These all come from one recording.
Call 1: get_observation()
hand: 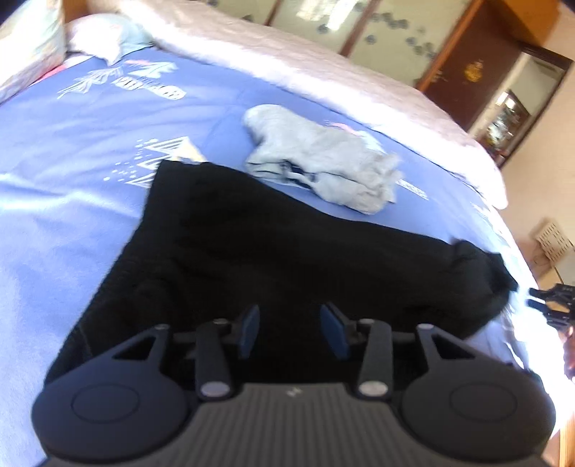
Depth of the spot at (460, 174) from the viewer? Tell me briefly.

Approximately 796 mm.

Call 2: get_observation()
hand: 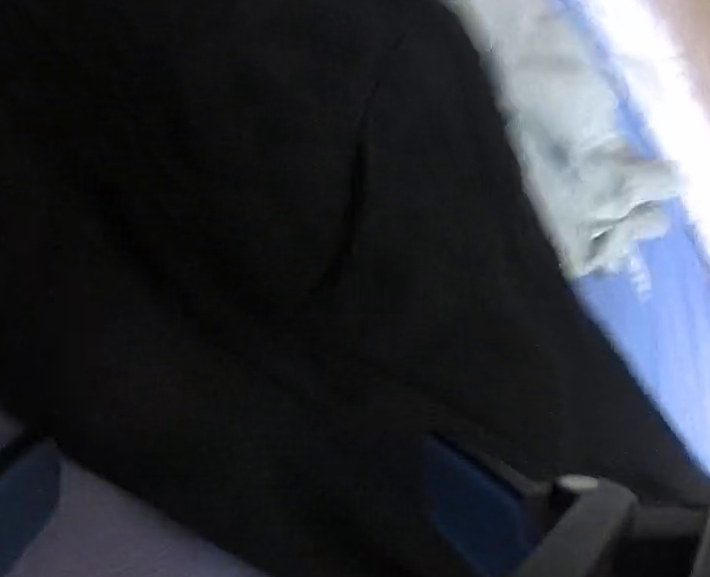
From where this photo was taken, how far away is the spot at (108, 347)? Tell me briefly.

166 mm.

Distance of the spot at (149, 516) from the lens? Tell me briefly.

Maybe 169 mm.

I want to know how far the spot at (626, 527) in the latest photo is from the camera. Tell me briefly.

Depth: 92 mm.

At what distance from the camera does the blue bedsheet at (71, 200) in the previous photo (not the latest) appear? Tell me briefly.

Estimated at 219 mm.

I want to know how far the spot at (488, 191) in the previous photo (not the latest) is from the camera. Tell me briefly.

About 821 mm from the camera.

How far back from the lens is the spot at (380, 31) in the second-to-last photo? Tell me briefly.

Close to 1359 mm.

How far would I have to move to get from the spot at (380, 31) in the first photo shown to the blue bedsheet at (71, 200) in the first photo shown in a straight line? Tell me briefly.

About 2020 mm.

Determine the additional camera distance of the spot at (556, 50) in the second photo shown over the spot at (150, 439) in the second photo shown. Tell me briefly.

Close to 276 mm.

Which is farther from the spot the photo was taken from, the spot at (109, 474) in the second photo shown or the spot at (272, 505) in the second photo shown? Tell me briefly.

That's the spot at (272, 505) in the second photo shown.

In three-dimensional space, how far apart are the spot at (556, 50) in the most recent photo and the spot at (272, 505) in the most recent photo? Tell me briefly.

approx 357 mm

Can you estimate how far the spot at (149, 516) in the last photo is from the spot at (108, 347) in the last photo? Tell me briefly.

About 42 mm.

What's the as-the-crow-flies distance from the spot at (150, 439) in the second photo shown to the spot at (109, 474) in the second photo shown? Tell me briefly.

Roughly 13 mm in a straight line.

